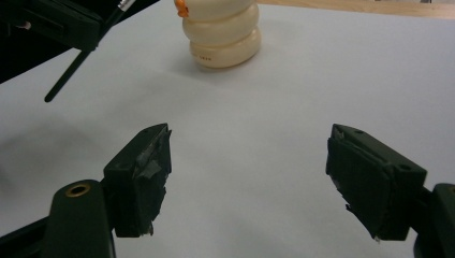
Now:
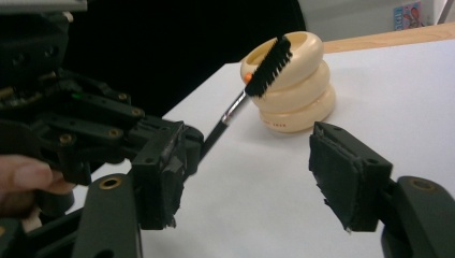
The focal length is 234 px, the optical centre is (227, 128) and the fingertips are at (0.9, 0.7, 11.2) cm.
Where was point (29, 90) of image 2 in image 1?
out of view
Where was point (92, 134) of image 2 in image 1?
out of view
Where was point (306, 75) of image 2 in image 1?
[235, 11]
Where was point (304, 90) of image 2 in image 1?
[231, 27]
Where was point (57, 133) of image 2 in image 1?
out of view
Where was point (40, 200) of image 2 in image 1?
out of view
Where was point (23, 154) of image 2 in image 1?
out of view
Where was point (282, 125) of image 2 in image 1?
[208, 58]
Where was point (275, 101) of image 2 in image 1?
[204, 33]
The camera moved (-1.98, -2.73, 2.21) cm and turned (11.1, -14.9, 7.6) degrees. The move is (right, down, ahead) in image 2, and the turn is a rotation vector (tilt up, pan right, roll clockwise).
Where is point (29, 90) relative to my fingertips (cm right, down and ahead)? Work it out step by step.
Same point in image 1: out of view, so can't triangulate
Estimated depth ~ 13.8 cm
Right of the camera = (x - centre x) * depth / focal length = (29 - 227) * 13.8 / 234 = -11.7 cm
Down from the camera = (y - centre y) * depth / focal length = (90 - 128) * 13.8 / 234 = -2.2 cm
Offset = (right, down, depth) - fingertips = (-11.7, -2.2, 13.8) - (0.9, 0.7, 11.2) = (-12.6, -2.9, 2.6) cm
Between the fingers? no
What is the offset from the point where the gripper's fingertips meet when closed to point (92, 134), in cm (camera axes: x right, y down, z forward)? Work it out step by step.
Same point in image 1: out of view, so can't triangulate
Estimated depth ~ 12.3 cm
Right of the camera = (x - centre x) * depth / focal length = (92 - 227) * 12.3 / 234 = -7.1 cm
Down from the camera = (y - centre y) * depth / focal length = (134 - 128) * 12.3 / 234 = 0.3 cm
Offset = (right, down, depth) - fingertips = (-7.1, 0.3, 12.3) - (0.9, 0.7, 11.2) = (-8.0, -0.4, 1.1) cm
Between the fingers? no
